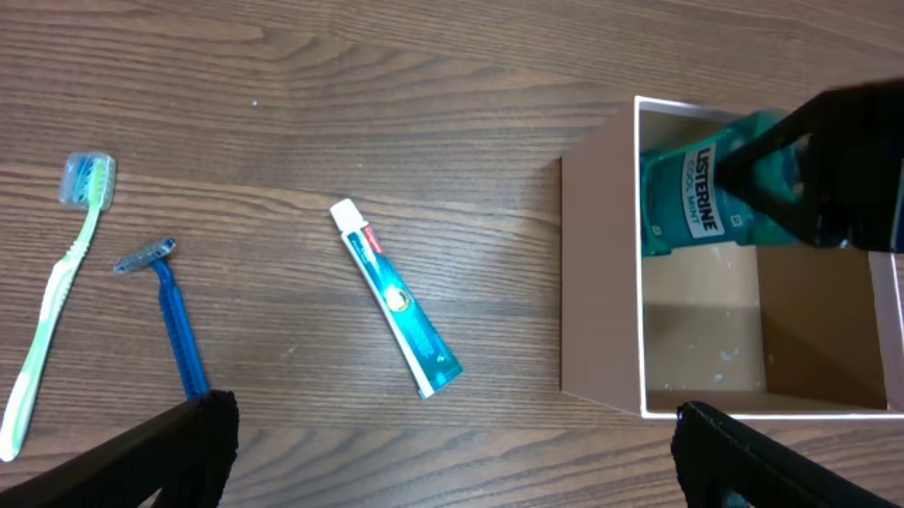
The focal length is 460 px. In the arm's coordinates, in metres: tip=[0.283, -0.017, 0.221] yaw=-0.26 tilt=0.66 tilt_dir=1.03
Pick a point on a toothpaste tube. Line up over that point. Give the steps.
Toothpaste tube: at (399, 298)
Spot straight below the gripper: (380, 360)
Error right in the image ≈ 0.010 m
Error up in the image ≈ 0.042 m
Image right, in the arm's axes = (cos(yaw), sin(yaw)) = (cos(-0.26), sin(-0.26)) = (0.966, -0.257)
Image up, in the arm's axes = (-sin(yaw), cos(yaw)) = (0.257, 0.966)
Move = error right × image right + error up × image up = 0.010 × (0.966, -0.257) + 0.042 × (0.257, 0.966) = (0.020, 0.038) m
New position = tip + move = (0.283, -0.017) + (0.020, 0.038) = (0.303, 0.021) m
Distance to move = √(0.020² + 0.038²) = 0.043 m
Lined up to begin with (within 0.02 m)? 0.043 ≥ 0.02, so no
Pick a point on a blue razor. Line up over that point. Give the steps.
Blue razor: at (173, 311)
Spot straight below the gripper: (380, 360)
Error right in the image ≈ -0.131 m
Error up in the image ≈ 0.031 m
Image right, in the arm's axes = (cos(yaw), sin(yaw)) = (cos(-0.26), sin(-0.26)) = (0.966, -0.257)
Image up, in the arm's axes = (-sin(yaw), cos(yaw)) = (0.257, 0.966)
Move = error right × image right + error up × image up = -0.131 × (0.966, -0.257) + 0.031 × (0.257, 0.966) = (-0.119, 0.064) m
New position = tip + move = (0.283, -0.017) + (-0.119, 0.064) = (0.164, 0.047) m
Distance to move = √((-0.119)² + 0.064²) = 0.135 m
Lined up to begin with (within 0.02 m)? 0.135 ≥ 0.02, so no
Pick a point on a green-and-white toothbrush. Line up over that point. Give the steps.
Green-and-white toothbrush: at (55, 305)
Spot straight below the gripper: (380, 360)
Error right in the image ≈ -0.198 m
Error up in the image ≈ 0.033 m
Image right, in the arm's axes = (cos(yaw), sin(yaw)) = (cos(-0.26), sin(-0.26)) = (0.966, -0.257)
Image up, in the arm's axes = (-sin(yaw), cos(yaw)) = (0.257, 0.966)
Move = error right × image right + error up × image up = -0.198 × (0.966, -0.257) + 0.033 × (0.257, 0.966) = (-0.183, 0.083) m
New position = tip + move = (0.283, -0.017) + (-0.183, 0.083) = (0.100, 0.066) m
Distance to move = √((-0.183)² + 0.083²) = 0.201 m
Lined up to begin with (within 0.02 m)? 0.201 ≥ 0.02, so no
